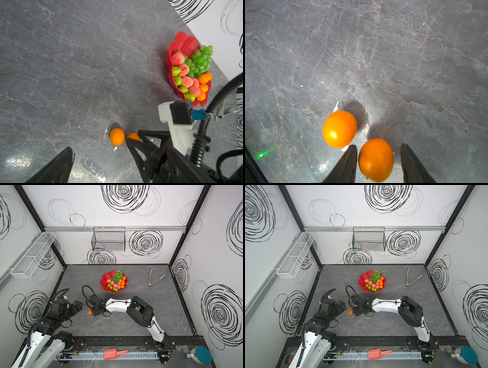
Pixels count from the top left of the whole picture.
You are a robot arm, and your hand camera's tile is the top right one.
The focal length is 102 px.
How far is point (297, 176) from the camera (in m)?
0.142
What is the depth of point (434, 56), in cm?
9.8
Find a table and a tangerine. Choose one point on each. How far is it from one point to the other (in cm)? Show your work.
Table: pixel (393, 55), depth: about 10.7 cm
Tangerine: pixel (376, 160), depth: about 8.3 cm
Gap in the image plane: about 8.9 cm
Depth gap = 10.7 - 8.3 = 2.4 cm
Straight-line distance = sqrt(gap in the image plane^2 + depth gap^2) = sqrt(8.9^2 + 2.4^2) = 9.2 cm
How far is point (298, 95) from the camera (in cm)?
14.0
